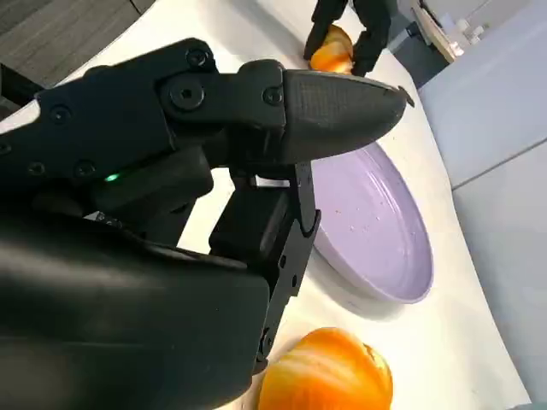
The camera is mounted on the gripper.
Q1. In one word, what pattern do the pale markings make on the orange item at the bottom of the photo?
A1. Stripes

Q2. How far into the scene is the small bread at (332, 51), counting from the camera? Say it as you would aloud.
A2. Thirty-eight centimetres.

Q3. I'd like the distance from the camera to the spot at (320, 188). Say it as you would aloud.
A3. Twenty-eight centimetres.

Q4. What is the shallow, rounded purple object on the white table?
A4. A plate

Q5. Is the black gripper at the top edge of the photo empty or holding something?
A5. It is holding something.

Q6. What's the z-distance of the spot at (73, 108) from the camera? Say it as you would aloud.
A6. Six centimetres.

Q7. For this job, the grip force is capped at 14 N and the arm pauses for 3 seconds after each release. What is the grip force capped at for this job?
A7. The grip force is capped at 14 N.

Q8. distance camera the spot at (228, 67)
Say it as you would aloud.
A8. Thirty centimetres.

